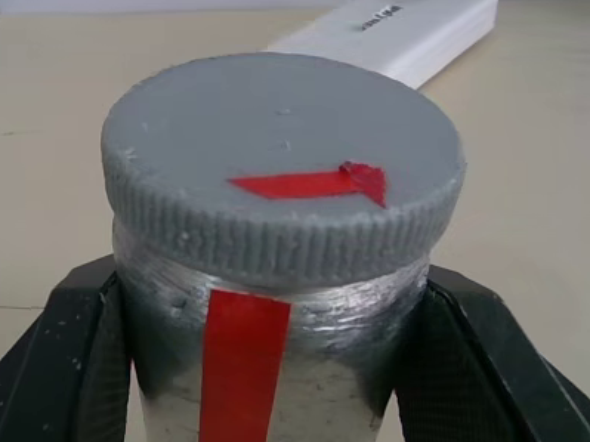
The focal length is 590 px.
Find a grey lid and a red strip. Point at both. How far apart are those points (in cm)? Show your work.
Grey lid: pixel (212, 121), depth ≈ 7.7 cm
Red strip: pixel (354, 178), depth ≈ 6.7 cm
Offset in the image plane ≈ 1.8 cm
Depth offset = 7.7 - 6.7 = 1.0 cm
Distance = sqrt(offset in the image plane^2 + depth offset^2) = sqrt(1.8^2 + 1.0^2) = 2.1 cm
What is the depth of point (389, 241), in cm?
6.3
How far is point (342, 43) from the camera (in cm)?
36.6
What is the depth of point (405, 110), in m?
0.08
